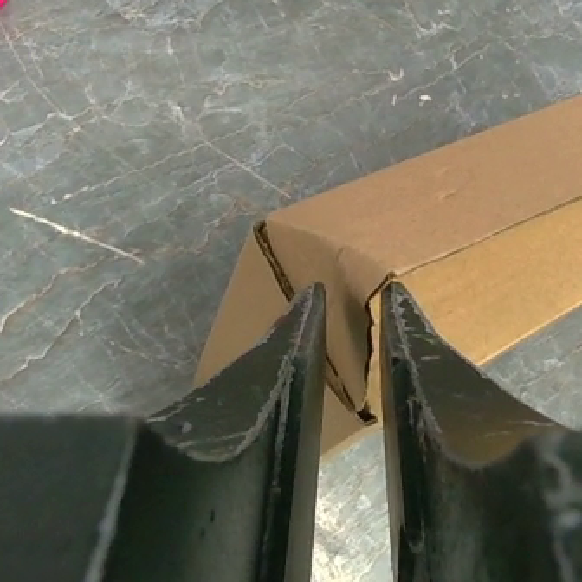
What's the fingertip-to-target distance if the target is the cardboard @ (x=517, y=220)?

About 0.047 m

